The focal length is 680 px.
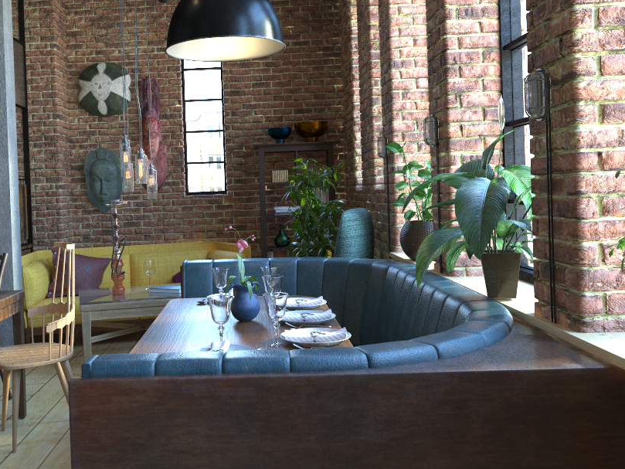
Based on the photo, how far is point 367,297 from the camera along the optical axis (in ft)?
12.5

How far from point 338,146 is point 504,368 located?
16.6 ft

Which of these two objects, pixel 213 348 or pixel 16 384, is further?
pixel 16 384

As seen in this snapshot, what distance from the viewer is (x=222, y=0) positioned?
269 cm

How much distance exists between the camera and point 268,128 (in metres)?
6.29

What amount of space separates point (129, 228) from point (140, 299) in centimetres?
200

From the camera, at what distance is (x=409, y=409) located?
5.65ft

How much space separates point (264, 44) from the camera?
3.11 m

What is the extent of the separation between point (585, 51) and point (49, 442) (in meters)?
2.97

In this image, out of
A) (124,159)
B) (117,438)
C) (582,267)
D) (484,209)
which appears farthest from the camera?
(124,159)

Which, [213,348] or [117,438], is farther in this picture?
[213,348]

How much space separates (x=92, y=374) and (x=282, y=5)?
5.49 meters

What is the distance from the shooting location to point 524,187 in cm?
281

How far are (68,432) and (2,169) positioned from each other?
2.34 m

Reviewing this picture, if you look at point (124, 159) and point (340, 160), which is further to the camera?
point (340, 160)

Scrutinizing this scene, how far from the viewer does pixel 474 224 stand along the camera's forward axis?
2.30 meters

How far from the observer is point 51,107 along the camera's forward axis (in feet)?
19.8

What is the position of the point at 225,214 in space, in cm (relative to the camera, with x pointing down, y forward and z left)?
(-20, 661, 85)

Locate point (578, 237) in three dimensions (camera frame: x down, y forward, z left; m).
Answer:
(0.01, 1.97, -0.72)

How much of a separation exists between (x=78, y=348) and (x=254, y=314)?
3.00m

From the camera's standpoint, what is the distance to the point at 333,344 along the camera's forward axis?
99.7 inches

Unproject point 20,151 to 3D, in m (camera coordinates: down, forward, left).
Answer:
(-0.76, 6.04, 2.71)

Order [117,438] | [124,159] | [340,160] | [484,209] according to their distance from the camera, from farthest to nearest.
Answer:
[340,160] → [124,159] → [484,209] → [117,438]
